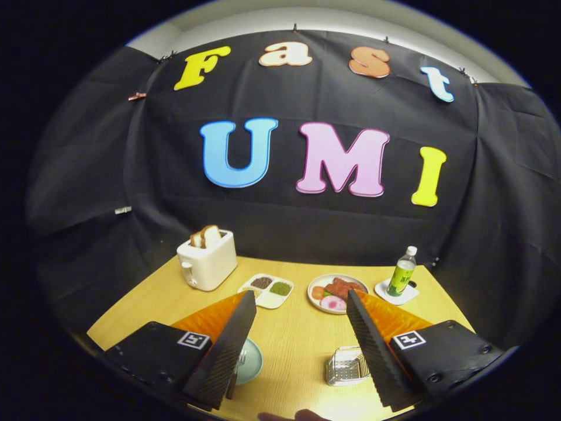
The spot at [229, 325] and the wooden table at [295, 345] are 39.6 cm apart.
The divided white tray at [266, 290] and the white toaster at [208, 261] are 21.7 cm apart.
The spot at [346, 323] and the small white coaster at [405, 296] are 24.3 cm apart.
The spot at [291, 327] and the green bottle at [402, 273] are 36.5 cm apart.
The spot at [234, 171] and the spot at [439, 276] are 120.9 cm apart.
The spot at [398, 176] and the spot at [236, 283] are 80.2 cm apart.
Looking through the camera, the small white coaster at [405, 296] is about 47.4 cm away.
